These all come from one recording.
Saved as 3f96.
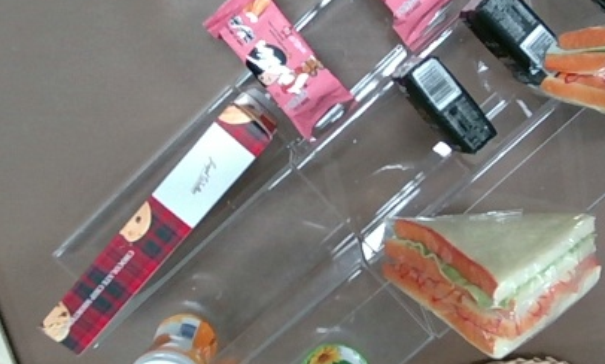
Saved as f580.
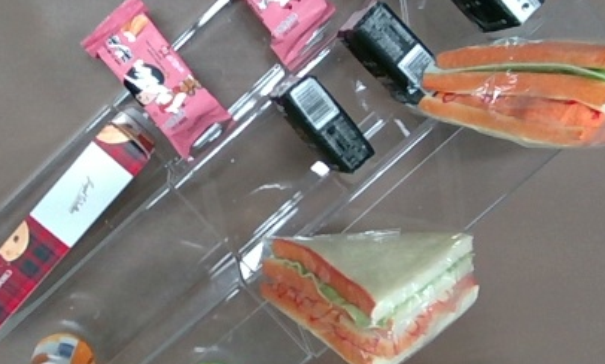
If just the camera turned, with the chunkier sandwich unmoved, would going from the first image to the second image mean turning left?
no
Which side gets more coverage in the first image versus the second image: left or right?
left
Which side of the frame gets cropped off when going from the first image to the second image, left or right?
left
